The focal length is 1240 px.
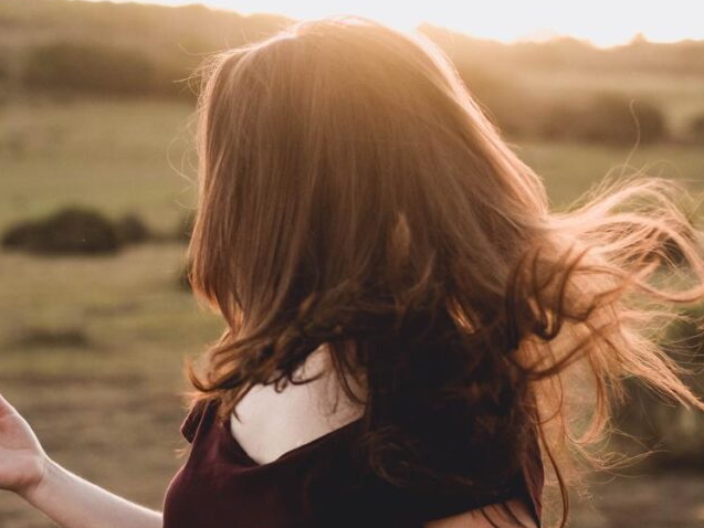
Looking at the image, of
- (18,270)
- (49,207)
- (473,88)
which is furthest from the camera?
(473,88)

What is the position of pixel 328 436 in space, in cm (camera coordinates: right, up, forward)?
(-3, -21, 149)

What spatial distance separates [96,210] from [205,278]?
2085 cm

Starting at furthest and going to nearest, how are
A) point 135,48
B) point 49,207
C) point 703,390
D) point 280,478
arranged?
point 135,48
point 49,207
point 703,390
point 280,478

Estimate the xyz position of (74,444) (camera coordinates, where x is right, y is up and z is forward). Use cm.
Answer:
(-196, -128, 863)

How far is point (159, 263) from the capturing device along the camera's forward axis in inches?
729

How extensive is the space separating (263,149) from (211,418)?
1.26 feet

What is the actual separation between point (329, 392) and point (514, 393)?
23cm

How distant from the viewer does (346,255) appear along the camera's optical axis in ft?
5.02

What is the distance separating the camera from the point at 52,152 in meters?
33.8

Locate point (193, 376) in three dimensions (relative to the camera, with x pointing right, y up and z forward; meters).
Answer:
(-0.22, -0.16, 1.72)

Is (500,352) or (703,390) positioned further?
(703,390)

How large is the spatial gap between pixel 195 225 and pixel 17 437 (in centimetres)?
46

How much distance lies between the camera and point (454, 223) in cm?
154

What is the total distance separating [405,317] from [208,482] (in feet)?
1.09

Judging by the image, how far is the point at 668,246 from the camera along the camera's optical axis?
7.35 ft

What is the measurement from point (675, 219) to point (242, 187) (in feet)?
2.19

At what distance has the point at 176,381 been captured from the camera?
10.8 m

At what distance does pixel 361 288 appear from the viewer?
1494mm

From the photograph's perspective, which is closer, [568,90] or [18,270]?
[18,270]

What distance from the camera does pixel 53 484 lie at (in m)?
1.89

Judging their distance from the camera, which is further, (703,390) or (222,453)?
(703,390)

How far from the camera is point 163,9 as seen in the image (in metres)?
58.1
